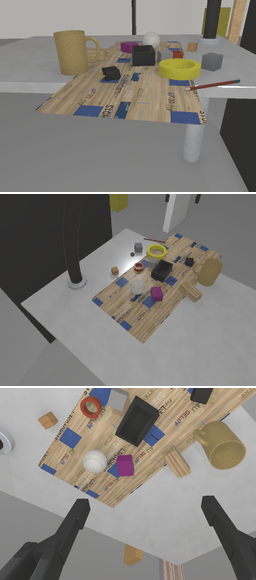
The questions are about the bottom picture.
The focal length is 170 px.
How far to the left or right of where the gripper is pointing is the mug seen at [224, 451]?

Right by 21.0 cm.

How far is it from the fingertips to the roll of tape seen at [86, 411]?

Approx. 35.0 cm.

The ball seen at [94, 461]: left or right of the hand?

Left.

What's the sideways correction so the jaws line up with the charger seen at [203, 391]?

Right by 13.0 cm.

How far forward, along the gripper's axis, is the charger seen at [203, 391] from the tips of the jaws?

Approx. 28.8 cm.

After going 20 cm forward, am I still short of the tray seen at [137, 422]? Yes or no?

Yes.

